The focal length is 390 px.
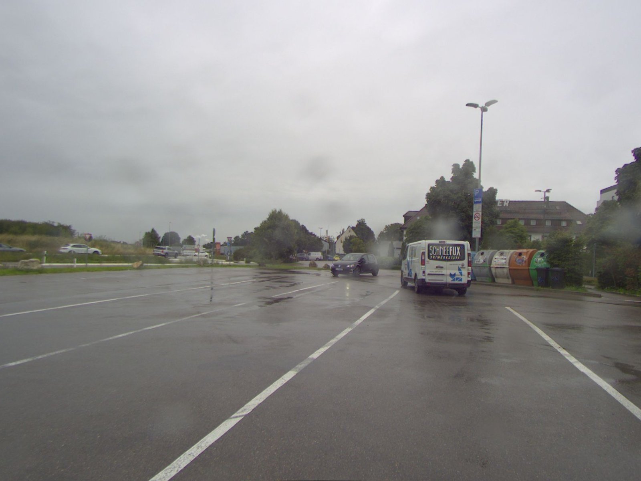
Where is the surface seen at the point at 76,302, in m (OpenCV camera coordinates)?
(-6.12, 1.49, 9.92)

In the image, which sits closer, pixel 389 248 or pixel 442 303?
pixel 442 303

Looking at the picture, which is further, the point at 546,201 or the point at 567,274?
the point at 546,201

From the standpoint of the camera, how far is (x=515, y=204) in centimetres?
7196

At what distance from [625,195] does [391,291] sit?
13576 mm

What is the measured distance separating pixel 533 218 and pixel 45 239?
75915mm

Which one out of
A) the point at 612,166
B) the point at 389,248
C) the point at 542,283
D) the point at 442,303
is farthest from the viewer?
the point at 389,248

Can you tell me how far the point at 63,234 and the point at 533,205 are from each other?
270ft

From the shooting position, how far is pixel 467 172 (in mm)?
27572

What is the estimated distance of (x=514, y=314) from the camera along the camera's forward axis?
9486mm

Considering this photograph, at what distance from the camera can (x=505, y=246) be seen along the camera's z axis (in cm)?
2075

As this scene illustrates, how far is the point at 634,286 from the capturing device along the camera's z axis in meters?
17.4

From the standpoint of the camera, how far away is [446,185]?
89.2ft

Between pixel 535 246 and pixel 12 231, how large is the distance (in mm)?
71788

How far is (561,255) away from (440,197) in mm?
9707

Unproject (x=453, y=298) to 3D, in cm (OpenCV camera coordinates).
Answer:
(468, 194, 1380)

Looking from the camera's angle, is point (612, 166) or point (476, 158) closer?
point (612, 166)

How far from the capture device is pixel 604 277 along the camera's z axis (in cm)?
2219

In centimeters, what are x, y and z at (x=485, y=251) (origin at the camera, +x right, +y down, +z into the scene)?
(890, 56, 2118)

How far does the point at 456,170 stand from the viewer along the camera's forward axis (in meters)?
27.6

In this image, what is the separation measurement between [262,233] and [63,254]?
22.3 m

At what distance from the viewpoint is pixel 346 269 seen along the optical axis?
24554 millimetres

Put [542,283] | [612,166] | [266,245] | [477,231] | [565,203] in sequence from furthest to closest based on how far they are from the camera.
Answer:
[565,203]
[266,245]
[477,231]
[612,166]
[542,283]
